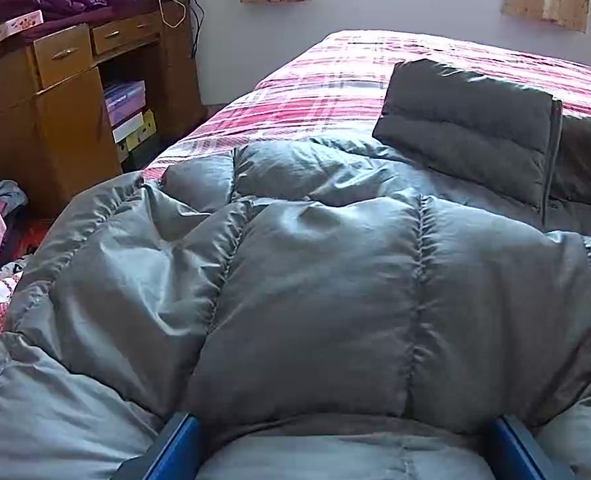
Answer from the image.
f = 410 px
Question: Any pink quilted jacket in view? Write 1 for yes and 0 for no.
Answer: 0

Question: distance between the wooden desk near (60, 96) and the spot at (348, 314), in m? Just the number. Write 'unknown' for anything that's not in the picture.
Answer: 1.384

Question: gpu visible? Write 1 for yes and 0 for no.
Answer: 0

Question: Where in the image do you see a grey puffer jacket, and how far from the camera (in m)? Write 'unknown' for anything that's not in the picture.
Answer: (373, 281), 0.118m

